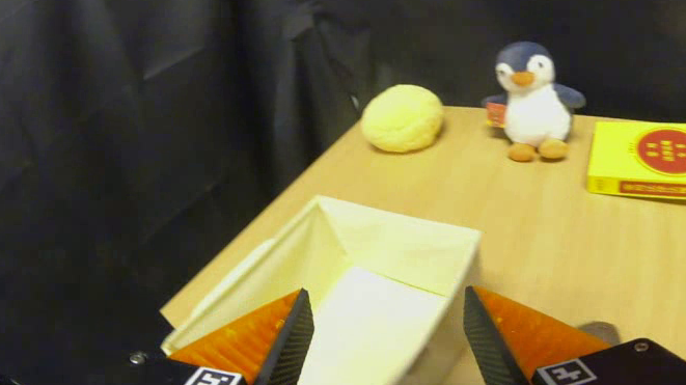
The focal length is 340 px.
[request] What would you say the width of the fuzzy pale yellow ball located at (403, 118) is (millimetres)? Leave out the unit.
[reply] 170
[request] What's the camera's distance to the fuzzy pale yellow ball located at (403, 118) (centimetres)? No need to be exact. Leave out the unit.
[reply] 65
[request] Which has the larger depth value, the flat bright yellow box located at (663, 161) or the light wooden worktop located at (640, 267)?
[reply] flat bright yellow box
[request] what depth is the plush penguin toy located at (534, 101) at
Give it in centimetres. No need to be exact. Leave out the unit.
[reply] 56
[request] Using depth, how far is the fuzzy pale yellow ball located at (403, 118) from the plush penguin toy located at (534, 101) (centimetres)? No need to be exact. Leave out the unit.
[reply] 25
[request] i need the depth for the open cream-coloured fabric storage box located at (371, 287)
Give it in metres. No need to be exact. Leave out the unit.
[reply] 0.41
